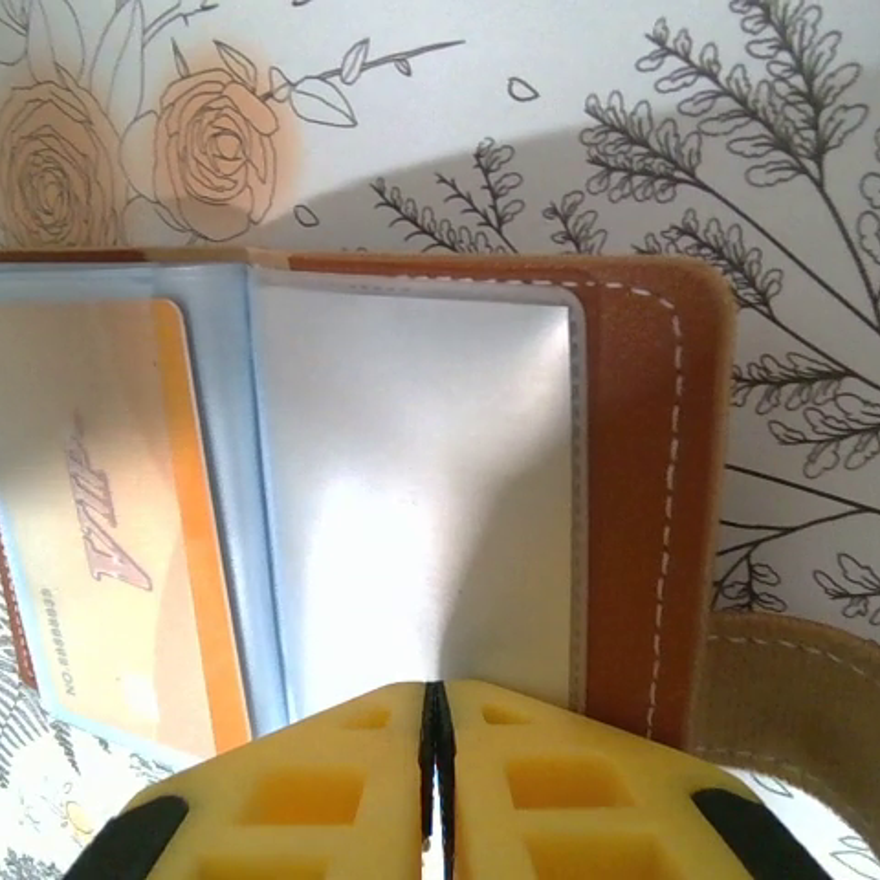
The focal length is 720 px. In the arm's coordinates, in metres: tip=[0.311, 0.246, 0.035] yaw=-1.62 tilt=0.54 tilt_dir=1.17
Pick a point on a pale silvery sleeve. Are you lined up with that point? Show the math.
Pale silvery sleeve: at (404, 495)
Where the gripper would land: (455, 690)
Error right in the picture ≈ -0.008 m
Error up in the picture ≈ 0.027 m
Picture right, in the arm's axes = (cos(yaw), sin(yaw)) = (cos(-1.62), sin(-1.62)) = (-0.049, -0.999)
Picture up, in the arm's axes = (-sin(yaw), cos(yaw)) = (0.999, -0.049)
Move = error right · picture right + error up · picture up = -0.008 · (-0.049, -0.999) + 0.027 · (0.999, -0.049) = (0.027, 0.007) m
Target = tip + move = (0.311, 0.246) + (0.027, 0.007) = (0.338, 0.253) m
Length of the move = √(0.027² + 0.007²) = 0.028 m
Lined up (within 0.02 m)? 0.028 ≥ 0.02, so no
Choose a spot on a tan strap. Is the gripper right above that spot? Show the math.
Tan strap: at (844, 715)
Where the gripper would land: (455, 690)
Error right in the picture ≈ 0.047 m
Error up in the picture ≈ 0.001 m
Picture right, in the arm's axes = (cos(yaw), sin(yaw)) = (cos(-1.62), sin(-1.62)) = (-0.049, -0.999)
Picture up, in the arm's axes = (-sin(yaw), cos(yaw)) = (0.999, -0.049)
Move = error right · picture right + error up · picture up = 0.047 · (-0.049, -0.999) + 0.001 · (0.999, -0.049) = (-0.001, -0.047) m
Target = tip + move = (0.311, 0.246) + (-0.001, -0.047) = (0.310, 0.199) m
Length of the move = √((-0.001)² + (-0.047)²) = 0.047 m
Lined up (within 0.02 m)? 0.047 ≥ 0.02, so no
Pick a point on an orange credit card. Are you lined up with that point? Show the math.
Orange credit card: at (92, 532)
Where the gripper would land: (455, 690)
Error right in the picture ≈ -0.081 m
Error up in the picture ≈ 0.006 m
Picture right, in the arm's axes = (cos(yaw), sin(yaw)) = (cos(-1.62), sin(-1.62)) = (-0.049, -0.999)
Picture up, in the arm's axes = (-sin(yaw), cos(yaw)) = (0.999, -0.049)
Move = error right · picture right + error up · picture up = -0.081 · (-0.049, -0.999) + 0.006 · (0.999, -0.049) = (0.010, 0.081) m
Target = tip + move = (0.311, 0.246) + (0.010, 0.081) = (0.321, 0.327) m
Length of the move = √(0.010² + 0.081²) = 0.082 m
Lined up (within 0.02 m)? 0.082 ≥ 0.02, so no
